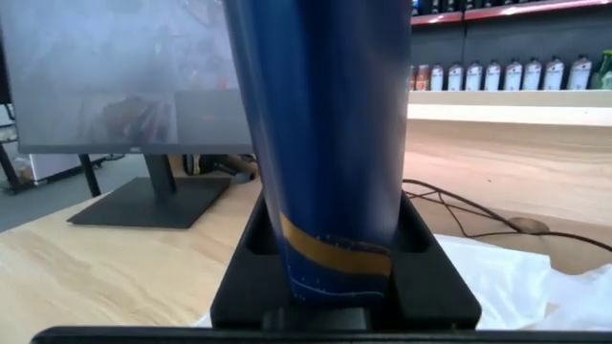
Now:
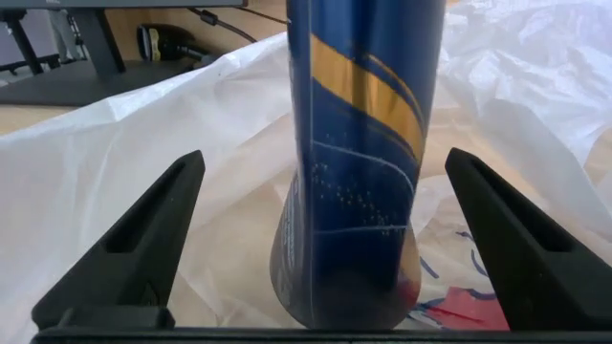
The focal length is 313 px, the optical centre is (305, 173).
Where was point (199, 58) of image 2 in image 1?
[233, 174]
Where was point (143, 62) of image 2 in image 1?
[188, 179]
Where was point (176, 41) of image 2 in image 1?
[213, 159]
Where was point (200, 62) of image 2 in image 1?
[234, 178]
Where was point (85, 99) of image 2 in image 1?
[152, 221]
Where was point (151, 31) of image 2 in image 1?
[194, 153]
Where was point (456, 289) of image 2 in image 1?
out of view
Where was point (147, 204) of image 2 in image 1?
on the gripper
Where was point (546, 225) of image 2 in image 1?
on the gripper
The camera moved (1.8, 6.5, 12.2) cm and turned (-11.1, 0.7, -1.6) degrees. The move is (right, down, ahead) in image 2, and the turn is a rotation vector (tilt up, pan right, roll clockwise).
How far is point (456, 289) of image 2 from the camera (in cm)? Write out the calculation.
In image 1: out of view, so can't triangulate
Depth by eye ≈ 13.6 cm
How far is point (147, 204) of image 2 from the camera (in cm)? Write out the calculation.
In image 1: it moves with the camera, so can't triangulate
Depth by eye ≈ 8.8 cm
